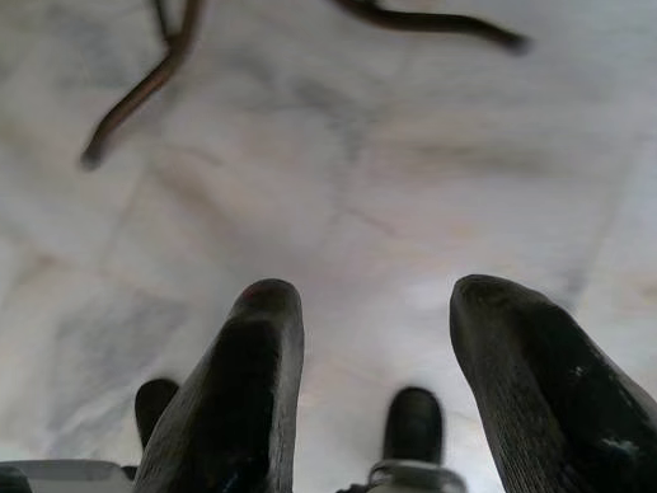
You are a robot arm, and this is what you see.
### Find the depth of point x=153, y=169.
around 77.6 cm

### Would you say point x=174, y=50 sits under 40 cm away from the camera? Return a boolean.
false

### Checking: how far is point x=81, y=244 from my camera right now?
around 75.5 cm

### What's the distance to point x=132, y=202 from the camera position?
around 76.4 cm

